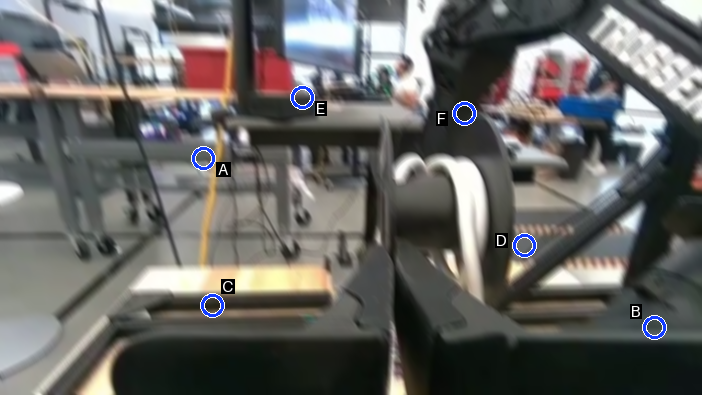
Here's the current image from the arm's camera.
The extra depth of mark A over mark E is 120.5 centimeters.
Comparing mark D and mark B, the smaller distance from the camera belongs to mark B.
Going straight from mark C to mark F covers 42.5 centimeters.
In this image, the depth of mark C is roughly 51.0 centimeters.
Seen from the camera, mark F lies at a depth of 35.3 centimeters.
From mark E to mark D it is 216.7 centimeters.
